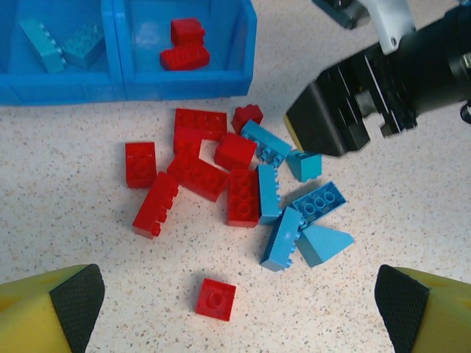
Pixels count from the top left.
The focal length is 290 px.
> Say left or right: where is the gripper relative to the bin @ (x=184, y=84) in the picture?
Right.
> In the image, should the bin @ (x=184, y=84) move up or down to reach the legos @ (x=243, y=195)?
Down.
